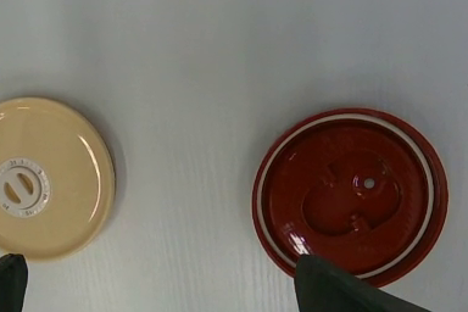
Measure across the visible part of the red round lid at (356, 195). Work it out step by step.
Actual size ≈ 11.5 cm
Edge pixels: (255, 182), (446, 207)
Size in pixels = √((446 − 255)² + (207 − 182)²) = 193 px
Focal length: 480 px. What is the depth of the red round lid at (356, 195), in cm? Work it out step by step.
Distance = focal length × actual size / size in pixels = 480 × 11.5 / 193 = 28.6 cm
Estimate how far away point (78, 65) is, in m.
0.320
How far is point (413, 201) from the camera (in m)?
0.295
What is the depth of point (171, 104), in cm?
31.5
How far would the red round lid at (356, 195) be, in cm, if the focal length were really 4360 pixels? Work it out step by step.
Distance = focal length × actual size / size in pixels = 4360 × 11.5 / 193 = 259.8 cm
